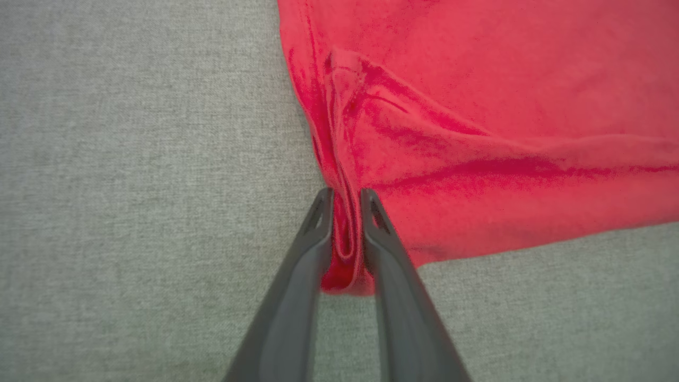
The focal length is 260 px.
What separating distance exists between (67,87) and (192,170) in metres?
0.08

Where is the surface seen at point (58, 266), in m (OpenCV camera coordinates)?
(-0.112, 0.033, 0.097)

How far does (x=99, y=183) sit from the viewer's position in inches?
4.20

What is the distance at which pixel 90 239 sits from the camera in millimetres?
101

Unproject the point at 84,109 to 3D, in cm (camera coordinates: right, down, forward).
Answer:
(-11.8, -3.4, 11.5)

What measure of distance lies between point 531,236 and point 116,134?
20.0 cm

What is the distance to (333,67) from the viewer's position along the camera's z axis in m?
0.12

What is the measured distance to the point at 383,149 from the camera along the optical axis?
121 millimetres

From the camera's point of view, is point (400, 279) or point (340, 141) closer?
point (400, 279)

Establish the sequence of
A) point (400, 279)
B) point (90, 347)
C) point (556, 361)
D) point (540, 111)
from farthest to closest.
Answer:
1. point (540, 111)
2. point (556, 361)
3. point (90, 347)
4. point (400, 279)

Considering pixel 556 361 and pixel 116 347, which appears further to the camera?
pixel 556 361

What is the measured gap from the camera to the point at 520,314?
0.12 meters

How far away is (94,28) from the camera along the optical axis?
0.13 meters

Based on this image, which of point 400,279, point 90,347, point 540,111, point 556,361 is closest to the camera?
point 400,279

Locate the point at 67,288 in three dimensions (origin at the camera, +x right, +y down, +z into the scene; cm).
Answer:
(-10.7, 4.2, 9.6)

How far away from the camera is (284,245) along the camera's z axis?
0.361ft

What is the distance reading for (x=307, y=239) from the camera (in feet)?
0.26

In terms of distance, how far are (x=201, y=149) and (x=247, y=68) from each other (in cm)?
4.7

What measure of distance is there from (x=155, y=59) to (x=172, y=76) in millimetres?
14

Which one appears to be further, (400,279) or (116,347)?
(116,347)

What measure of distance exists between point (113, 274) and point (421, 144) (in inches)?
5.58

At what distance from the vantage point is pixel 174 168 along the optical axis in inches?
4.41

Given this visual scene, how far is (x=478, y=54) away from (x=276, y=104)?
0.12 m
